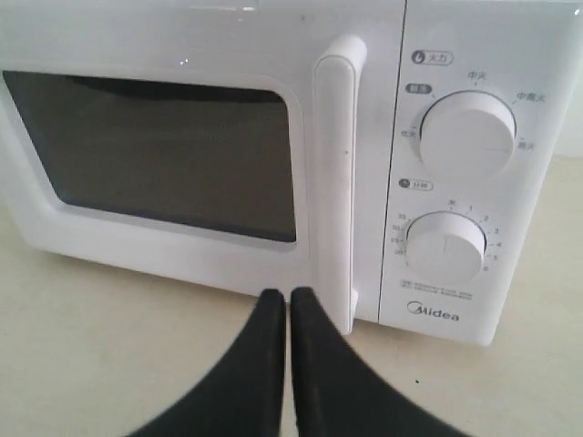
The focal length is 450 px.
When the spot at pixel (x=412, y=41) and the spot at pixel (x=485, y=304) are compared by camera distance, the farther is the spot at pixel (x=485, y=304).
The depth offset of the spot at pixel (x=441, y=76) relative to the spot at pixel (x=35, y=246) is -23.0 cm.
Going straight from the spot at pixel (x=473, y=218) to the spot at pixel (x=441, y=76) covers 9.1 cm.
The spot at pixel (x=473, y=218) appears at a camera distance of 27.2 cm.
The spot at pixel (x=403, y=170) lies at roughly 26.9 cm from the camera.
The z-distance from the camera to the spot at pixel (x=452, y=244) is 27.0 cm.
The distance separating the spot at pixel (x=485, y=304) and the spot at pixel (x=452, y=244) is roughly 6.9 cm.
